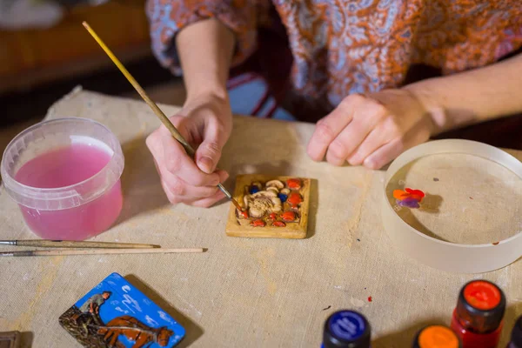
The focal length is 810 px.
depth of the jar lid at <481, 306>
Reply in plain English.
Approximately 49.1 cm.
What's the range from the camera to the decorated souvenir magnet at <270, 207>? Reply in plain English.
The depth is 60.5 cm.
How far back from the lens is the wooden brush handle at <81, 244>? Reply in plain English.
That's 59.0 cm.
